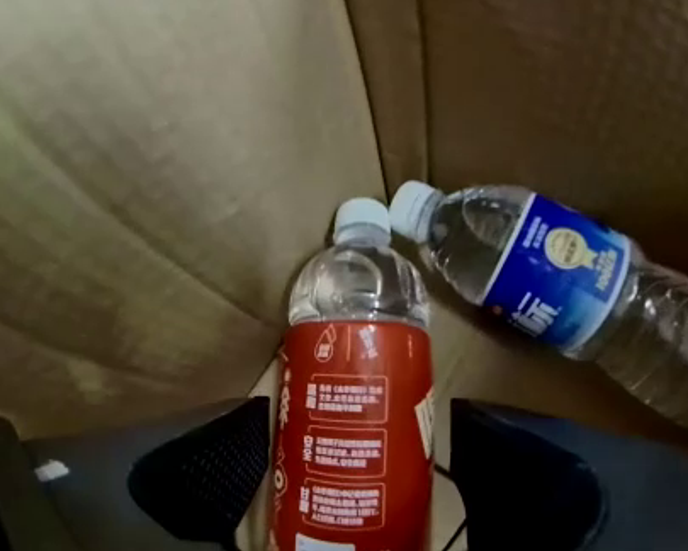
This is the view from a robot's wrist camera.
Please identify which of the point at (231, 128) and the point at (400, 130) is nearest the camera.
point at (231, 128)
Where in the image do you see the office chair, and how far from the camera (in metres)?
not visible
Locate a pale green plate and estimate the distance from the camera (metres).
pale green plate not visible
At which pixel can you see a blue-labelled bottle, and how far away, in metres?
(583, 279), 0.07 m
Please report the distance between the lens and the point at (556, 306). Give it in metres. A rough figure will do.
0.08
